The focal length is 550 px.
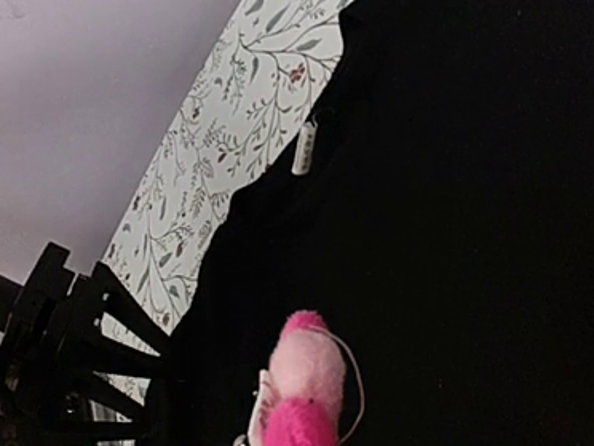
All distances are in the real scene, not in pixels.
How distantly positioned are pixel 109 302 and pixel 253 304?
79mm

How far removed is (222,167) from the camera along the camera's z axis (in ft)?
1.342

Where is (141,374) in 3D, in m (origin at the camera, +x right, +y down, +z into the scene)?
(-0.079, 0.078, 0.264)

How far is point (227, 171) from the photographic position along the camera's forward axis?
1.312 ft

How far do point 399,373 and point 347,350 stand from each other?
3.2 centimetres

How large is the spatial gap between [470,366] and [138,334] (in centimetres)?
18.1

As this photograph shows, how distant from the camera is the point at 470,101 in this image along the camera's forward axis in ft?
0.727

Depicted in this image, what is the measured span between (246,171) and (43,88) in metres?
0.299

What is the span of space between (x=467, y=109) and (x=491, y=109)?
0.042 feet

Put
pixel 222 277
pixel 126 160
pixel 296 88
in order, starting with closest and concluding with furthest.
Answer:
1. pixel 222 277
2. pixel 296 88
3. pixel 126 160

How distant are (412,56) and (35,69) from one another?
42.9 centimetres

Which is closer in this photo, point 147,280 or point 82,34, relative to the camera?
point 147,280

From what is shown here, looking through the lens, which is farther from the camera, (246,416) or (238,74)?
(238,74)

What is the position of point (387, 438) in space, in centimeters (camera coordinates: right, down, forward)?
(3.5, 8.5, 20.2)

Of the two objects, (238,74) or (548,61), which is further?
(238,74)

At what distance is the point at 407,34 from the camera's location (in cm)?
26.2

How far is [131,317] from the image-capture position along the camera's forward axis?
28.6cm

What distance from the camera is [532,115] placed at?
7.65 inches

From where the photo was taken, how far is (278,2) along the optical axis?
0.435 m

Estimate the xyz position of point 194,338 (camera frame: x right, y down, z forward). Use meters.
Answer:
(-0.064, 0.073, 0.334)

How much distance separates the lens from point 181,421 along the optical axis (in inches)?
12.40

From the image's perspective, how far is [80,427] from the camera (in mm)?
276

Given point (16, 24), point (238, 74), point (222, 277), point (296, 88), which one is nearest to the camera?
point (222, 277)
